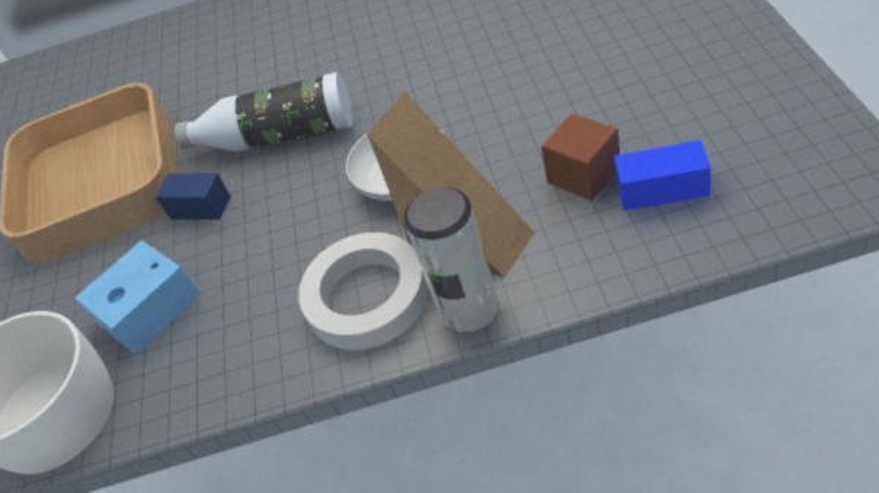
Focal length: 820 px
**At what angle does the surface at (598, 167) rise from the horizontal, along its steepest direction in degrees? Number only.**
90

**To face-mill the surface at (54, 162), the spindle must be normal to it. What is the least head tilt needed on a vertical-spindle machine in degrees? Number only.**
0

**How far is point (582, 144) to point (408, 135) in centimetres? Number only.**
17

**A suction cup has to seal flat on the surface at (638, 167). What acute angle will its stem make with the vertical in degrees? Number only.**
0

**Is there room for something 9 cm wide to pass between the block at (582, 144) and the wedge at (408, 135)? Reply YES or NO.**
NO

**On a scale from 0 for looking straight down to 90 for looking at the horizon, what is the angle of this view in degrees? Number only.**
42

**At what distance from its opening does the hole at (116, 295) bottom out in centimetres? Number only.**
1

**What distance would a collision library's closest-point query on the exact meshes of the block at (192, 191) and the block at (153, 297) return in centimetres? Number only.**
6

